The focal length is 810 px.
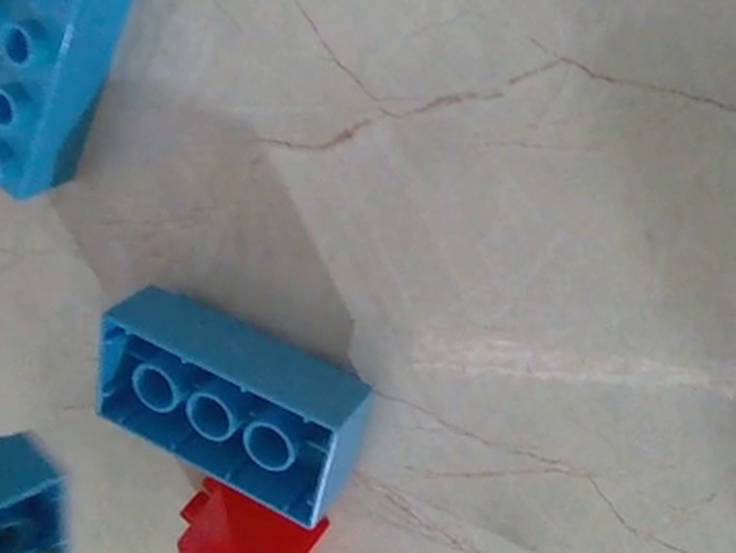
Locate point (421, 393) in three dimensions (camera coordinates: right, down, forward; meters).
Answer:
(0.012, 0.027, 0.187)

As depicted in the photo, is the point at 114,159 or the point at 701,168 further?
the point at 114,159

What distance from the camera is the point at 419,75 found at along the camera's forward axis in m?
0.16

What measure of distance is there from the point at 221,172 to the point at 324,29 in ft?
0.14

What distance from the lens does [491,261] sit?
0.17m

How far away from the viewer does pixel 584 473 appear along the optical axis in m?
0.18

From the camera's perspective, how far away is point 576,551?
0.18 meters

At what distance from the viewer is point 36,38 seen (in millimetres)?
166

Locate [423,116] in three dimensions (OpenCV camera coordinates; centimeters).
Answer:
(1.1, -3.1, 16.3)

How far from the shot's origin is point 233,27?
0.17m

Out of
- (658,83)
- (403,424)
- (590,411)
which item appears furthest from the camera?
(403,424)

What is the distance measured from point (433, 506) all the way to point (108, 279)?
0.10 m

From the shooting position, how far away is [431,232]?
0.17 metres

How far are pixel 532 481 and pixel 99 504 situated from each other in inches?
5.72

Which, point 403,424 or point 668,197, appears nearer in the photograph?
point 668,197

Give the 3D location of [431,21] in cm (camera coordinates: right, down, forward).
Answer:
(1.2, -4.7, 15.5)

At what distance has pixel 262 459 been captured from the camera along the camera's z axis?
18.5 cm

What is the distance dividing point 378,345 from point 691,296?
67 millimetres

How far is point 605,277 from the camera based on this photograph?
0.16 metres

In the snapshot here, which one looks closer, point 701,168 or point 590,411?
point 701,168

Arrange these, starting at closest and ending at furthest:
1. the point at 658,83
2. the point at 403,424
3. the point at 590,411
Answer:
the point at 658,83
the point at 590,411
the point at 403,424

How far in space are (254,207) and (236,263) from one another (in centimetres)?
1.6

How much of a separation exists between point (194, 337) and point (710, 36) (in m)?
0.12
